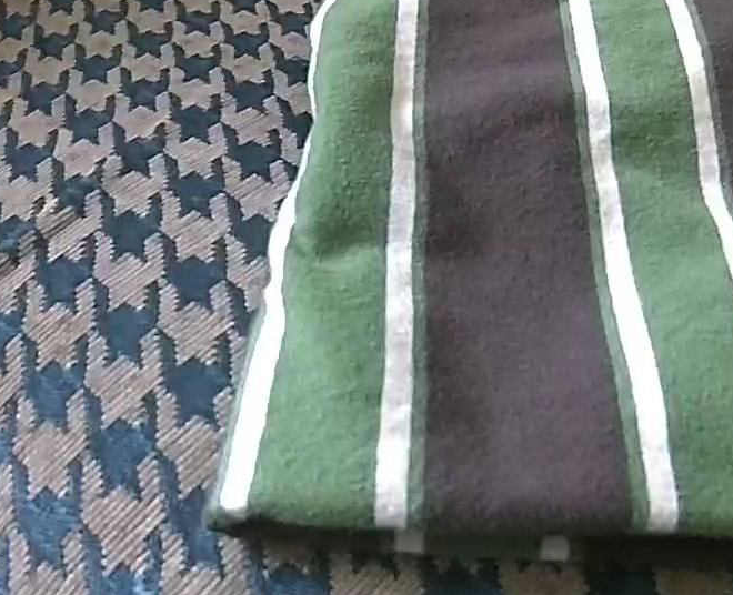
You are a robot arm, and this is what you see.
Question: Distance of pixel (641, 430) from the lens, in m? Digits only.
Answer: 0.150

Question: Could you estimate how far pixel (724, 12) is from the camera, in m? Digits only.
Answer: 0.220

Question: How far is pixel (52, 253) from pixel (66, 162), in m? Digits only.
Answer: 0.037

